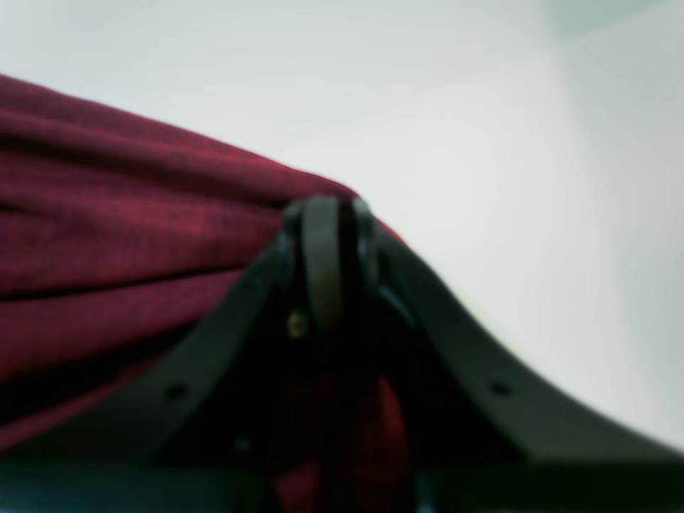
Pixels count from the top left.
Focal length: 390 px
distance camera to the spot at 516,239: 13.1cm.
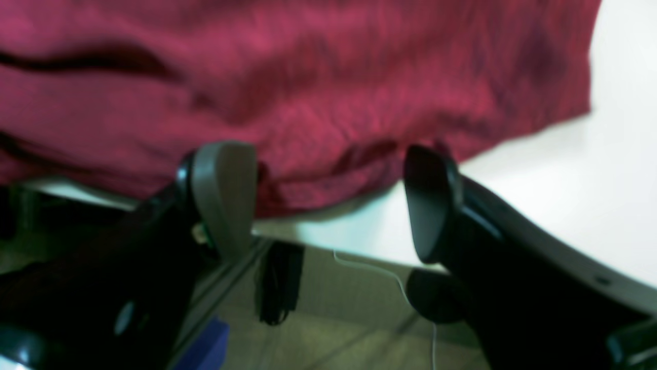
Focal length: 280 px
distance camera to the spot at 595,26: 12.1cm.
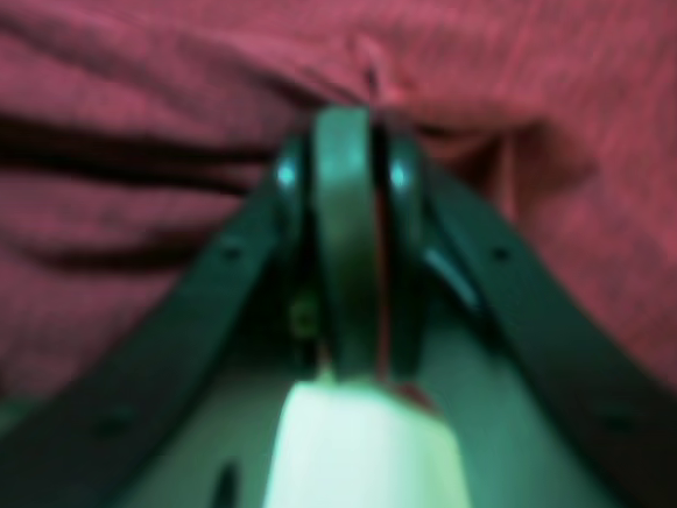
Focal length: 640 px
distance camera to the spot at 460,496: 15.4cm.
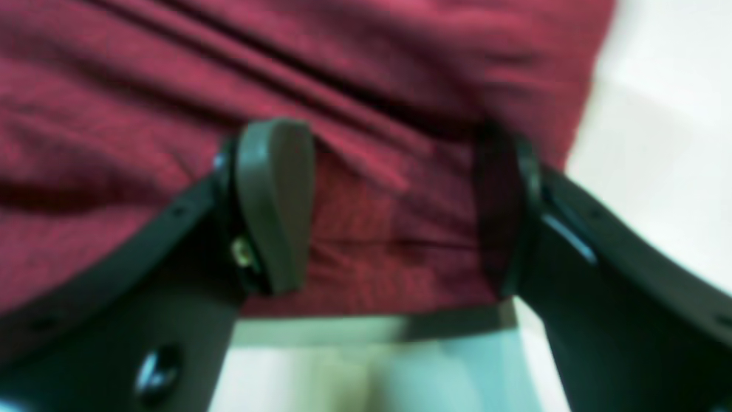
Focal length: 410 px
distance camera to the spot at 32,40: 13.4cm.
